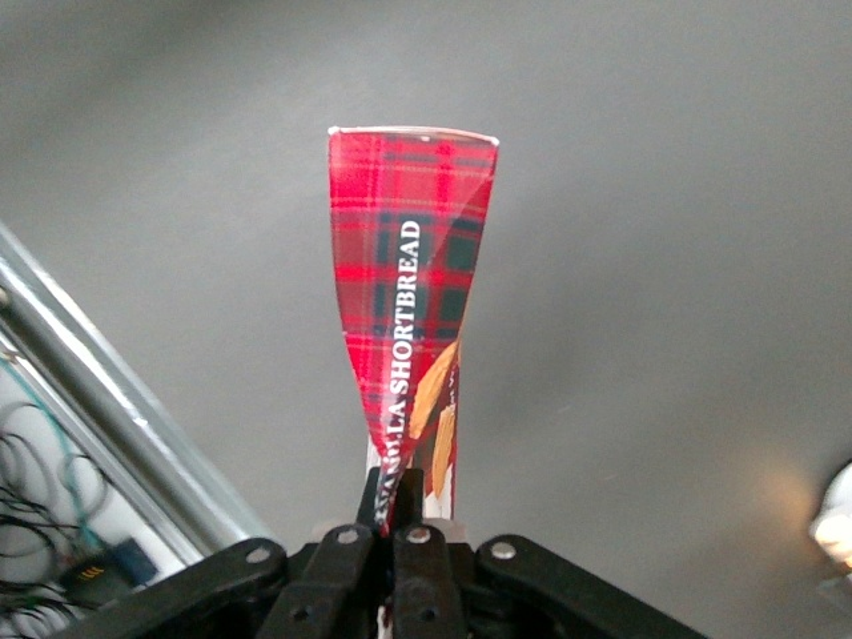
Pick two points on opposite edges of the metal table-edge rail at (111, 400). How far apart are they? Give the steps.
True size ≈ 10.0 cm
Opposite edges: (72, 434), (138, 378)
Size in pixels = √((138 - 72)² + (434 - 378)²) = 87 px
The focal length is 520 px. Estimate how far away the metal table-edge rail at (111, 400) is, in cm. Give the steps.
Depth = focal length · true size / size in pixels = 520 · 10.0 / 87 = 59.8 cm
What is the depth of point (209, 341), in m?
0.57
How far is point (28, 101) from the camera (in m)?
0.50
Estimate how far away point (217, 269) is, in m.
0.55
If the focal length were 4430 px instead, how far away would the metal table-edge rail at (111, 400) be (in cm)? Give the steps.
Depth = focal length · true size / size in pixels = 4430 · 10.0 / 87 = 509.2 cm
